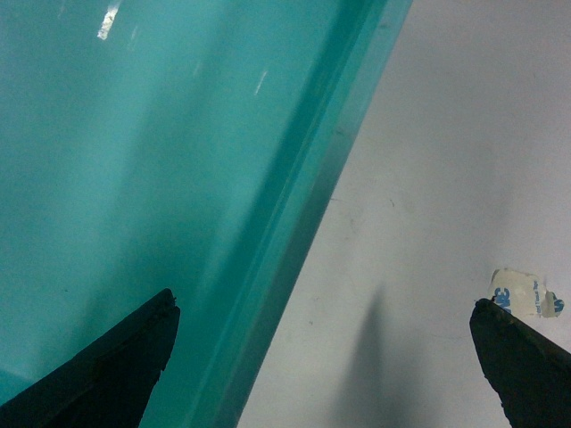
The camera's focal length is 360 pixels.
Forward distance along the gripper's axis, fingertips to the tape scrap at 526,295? 0.051 meters from the fingertips.
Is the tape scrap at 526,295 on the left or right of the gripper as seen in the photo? It's right for the tape scrap at 526,295.
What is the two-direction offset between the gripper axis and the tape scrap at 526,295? Shift 0.097 meters to the right and 0.041 meters down.
